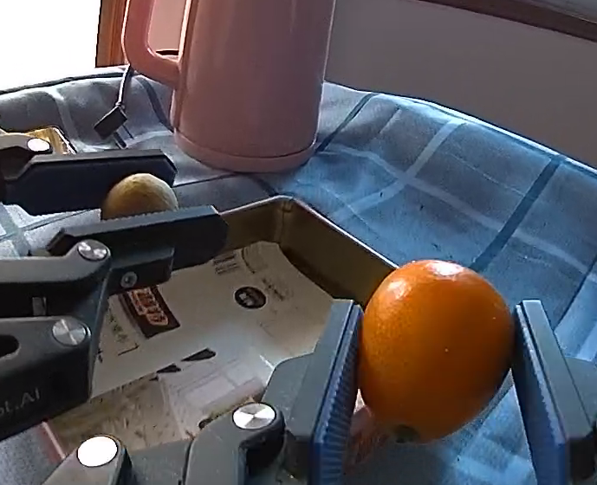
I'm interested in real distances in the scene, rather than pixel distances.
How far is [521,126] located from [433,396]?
60.49 inches

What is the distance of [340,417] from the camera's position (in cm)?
9.3

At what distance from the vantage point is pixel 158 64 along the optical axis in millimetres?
449

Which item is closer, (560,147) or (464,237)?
(464,237)

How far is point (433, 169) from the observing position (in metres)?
0.457

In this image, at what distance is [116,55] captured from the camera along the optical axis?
1.094m

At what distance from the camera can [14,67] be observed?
109.1 centimetres

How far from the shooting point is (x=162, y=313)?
0.294m

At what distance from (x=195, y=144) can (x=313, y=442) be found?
0.411 meters

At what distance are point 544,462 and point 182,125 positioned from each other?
44.2 cm

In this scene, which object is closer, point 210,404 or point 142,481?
point 142,481

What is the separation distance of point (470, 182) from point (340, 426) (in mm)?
384

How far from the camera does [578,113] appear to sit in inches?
58.08

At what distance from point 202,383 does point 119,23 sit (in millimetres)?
1016

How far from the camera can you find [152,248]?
140 mm

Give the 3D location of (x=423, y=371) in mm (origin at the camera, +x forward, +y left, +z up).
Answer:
(98, -23, -25)

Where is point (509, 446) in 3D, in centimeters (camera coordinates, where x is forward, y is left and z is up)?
(24.2, -10.1, -10.7)

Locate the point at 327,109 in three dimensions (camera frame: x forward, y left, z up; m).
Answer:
(0.558, -0.029, 0.141)

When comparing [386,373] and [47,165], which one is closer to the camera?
[386,373]

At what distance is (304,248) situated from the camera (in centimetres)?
34.8

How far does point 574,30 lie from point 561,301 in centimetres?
130.3

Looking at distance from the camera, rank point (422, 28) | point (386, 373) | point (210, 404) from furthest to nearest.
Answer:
point (422, 28) → point (210, 404) → point (386, 373)

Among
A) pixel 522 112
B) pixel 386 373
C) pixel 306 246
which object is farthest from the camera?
pixel 522 112
